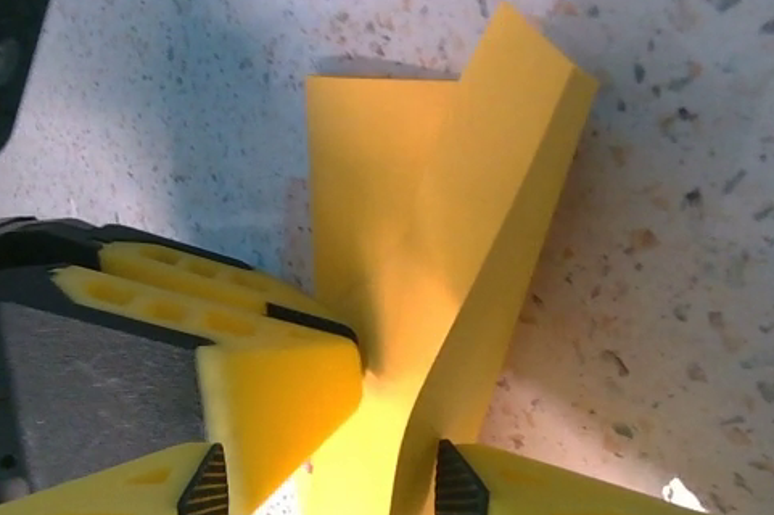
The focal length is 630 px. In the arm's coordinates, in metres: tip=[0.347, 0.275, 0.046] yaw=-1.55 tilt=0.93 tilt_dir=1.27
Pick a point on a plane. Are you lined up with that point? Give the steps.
Plane: at (425, 218)
Where the gripper would land, going straight down: (423, 432)
Offset right in the picture ~ -0.012 m
Offset up in the picture ~ 0.033 m
Picture right, in the arm's axes = (cos(yaw), sin(yaw)) = (cos(-1.55), sin(-1.55)) = (0.021, -1.000)
Picture up, in the arm's axes = (-sin(yaw), cos(yaw)) = (1.000, 0.021)
Move = offset right * picture right + offset up * picture up = -0.012 * (0.021, -1.000) + 0.033 * (1.000, 0.021) = (0.033, 0.013) m
New position = tip + move = (0.347, 0.275) + (0.033, 0.013) = (0.380, 0.288) m
Distance to move = sqrt(0.033**2 + 0.013**2) = 0.035 m
Lined up (within 0.02 m)? 0.035 >= 0.02, so no
